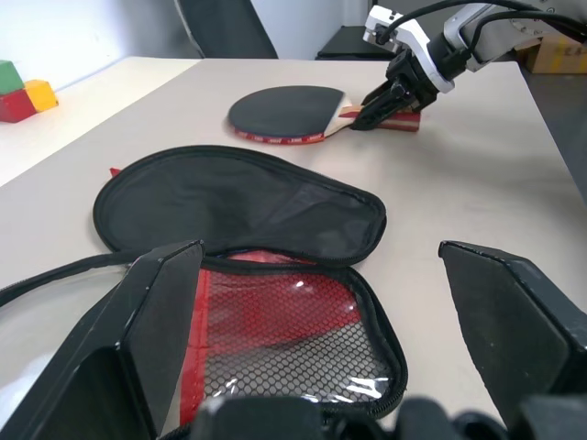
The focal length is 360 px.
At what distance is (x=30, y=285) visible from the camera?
27.4 centimetres

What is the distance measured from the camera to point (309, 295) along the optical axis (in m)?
0.247

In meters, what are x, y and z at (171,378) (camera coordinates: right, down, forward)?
(-0.026, 0.033, 0.075)

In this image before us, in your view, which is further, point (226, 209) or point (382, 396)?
point (226, 209)

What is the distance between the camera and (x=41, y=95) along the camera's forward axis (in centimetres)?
66.3

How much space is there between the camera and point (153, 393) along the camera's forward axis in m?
0.066

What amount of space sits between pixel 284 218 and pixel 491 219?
0.186 m

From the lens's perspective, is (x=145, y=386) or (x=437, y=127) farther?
(x=437, y=127)

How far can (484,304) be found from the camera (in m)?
0.081

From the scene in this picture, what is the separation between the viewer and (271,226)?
32.8cm

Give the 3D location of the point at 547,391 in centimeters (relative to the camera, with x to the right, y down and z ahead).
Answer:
(4.3, 2.9, 6.2)

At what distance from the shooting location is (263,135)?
1.564 ft

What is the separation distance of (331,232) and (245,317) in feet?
0.375

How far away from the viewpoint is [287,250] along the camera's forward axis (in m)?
0.276

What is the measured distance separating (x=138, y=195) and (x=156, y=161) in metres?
0.068

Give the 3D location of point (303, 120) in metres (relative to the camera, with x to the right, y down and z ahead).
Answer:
(0.008, -0.138, 0.496)

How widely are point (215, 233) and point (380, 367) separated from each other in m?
0.183

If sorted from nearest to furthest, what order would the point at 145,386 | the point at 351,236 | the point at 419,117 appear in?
the point at 145,386 < the point at 351,236 < the point at 419,117

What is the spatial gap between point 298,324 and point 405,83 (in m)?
0.306

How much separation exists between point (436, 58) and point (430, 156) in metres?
0.104

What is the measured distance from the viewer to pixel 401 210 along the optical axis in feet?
1.137

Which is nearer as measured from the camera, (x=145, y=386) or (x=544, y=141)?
(x=145, y=386)

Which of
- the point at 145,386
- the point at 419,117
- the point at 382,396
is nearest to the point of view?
the point at 145,386
